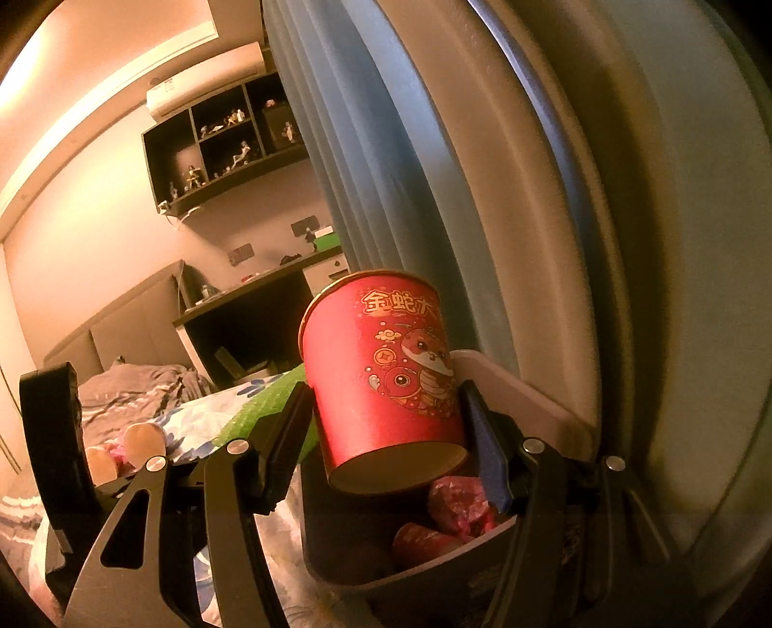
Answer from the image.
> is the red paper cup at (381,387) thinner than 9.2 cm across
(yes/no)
yes
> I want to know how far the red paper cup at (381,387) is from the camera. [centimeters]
9.7
